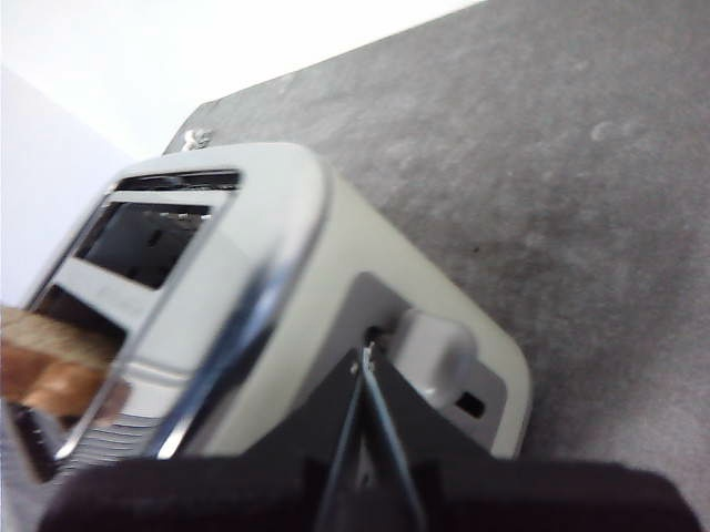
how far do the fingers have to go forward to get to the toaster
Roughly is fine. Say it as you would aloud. four centimetres
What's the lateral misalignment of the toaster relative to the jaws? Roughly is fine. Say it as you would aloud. four centimetres left
